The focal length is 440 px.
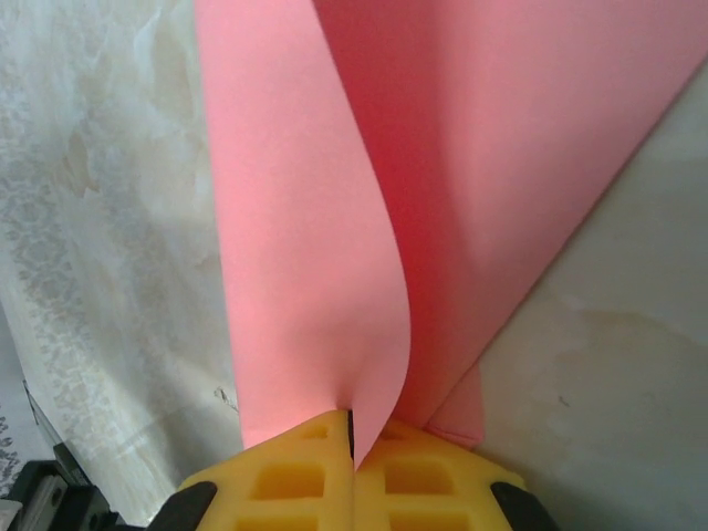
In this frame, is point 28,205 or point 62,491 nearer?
point 62,491

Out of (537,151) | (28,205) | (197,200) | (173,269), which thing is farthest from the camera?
(28,205)

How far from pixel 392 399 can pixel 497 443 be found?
0.061 feet

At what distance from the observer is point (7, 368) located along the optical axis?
630 mm

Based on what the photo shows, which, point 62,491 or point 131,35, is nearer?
point 131,35

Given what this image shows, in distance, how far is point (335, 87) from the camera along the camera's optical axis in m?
0.069

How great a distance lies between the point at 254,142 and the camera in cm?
8.3

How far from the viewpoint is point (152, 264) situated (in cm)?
15.8

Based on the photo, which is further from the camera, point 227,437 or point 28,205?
point 28,205

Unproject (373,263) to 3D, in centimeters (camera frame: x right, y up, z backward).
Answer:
(0.3, 0.1, -7.3)

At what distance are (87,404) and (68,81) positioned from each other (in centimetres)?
24.8

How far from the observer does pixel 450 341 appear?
69 millimetres

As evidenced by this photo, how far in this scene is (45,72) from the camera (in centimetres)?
19.0

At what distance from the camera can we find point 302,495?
0.236 feet

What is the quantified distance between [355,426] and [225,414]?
0.264 ft

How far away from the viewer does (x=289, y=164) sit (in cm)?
7.9

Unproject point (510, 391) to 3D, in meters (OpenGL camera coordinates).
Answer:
(0.024, -0.019, -0.067)

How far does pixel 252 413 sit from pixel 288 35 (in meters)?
0.083

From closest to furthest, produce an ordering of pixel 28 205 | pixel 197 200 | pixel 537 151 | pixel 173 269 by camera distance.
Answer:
pixel 537 151 < pixel 197 200 < pixel 173 269 < pixel 28 205

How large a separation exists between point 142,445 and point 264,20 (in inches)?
9.39

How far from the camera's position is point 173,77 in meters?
0.114

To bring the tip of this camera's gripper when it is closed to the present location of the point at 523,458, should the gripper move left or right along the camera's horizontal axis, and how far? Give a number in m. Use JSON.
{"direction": "right", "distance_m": 0.026}

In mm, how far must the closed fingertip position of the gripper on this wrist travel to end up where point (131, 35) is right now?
126

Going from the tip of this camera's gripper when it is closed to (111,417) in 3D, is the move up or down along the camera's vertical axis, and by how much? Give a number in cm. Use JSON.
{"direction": "down", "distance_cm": 6.0}

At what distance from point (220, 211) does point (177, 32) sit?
0.049 m

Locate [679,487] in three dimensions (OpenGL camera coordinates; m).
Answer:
(0.040, -0.027, -0.053)

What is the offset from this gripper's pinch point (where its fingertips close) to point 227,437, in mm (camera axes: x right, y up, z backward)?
(-45, -23, -57)
